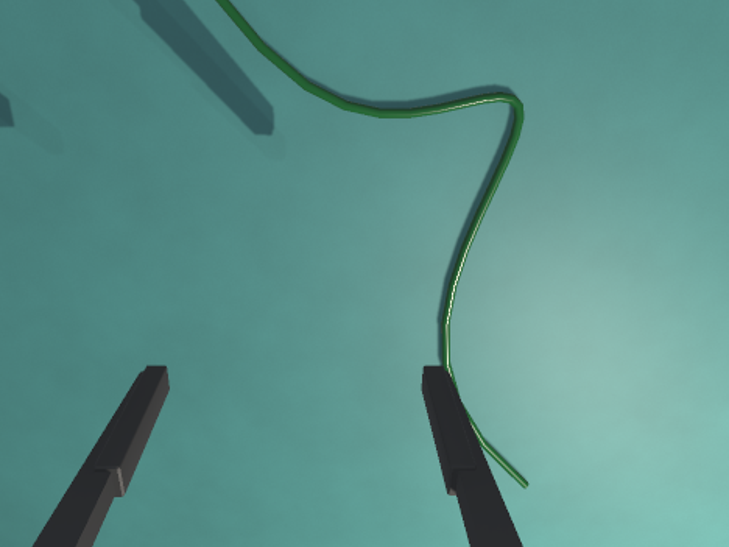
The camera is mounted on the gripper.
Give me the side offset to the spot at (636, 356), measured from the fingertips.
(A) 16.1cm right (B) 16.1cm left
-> A
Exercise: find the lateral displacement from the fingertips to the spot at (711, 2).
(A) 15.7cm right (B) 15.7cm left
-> A
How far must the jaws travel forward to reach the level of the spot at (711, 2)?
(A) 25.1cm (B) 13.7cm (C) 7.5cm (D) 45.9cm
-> C
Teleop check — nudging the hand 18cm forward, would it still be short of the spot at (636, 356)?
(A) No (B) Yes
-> A
